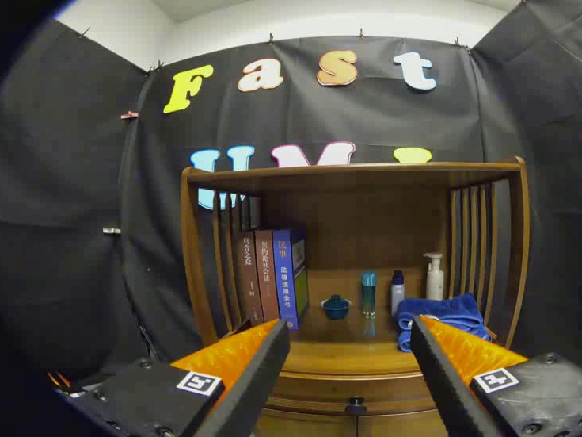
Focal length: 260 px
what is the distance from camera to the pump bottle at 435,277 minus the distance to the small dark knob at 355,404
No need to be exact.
18 cm

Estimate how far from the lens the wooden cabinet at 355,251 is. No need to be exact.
68 cm

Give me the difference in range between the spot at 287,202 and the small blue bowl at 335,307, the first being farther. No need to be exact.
15 cm

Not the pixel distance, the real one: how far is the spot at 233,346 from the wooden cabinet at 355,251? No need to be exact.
61 cm

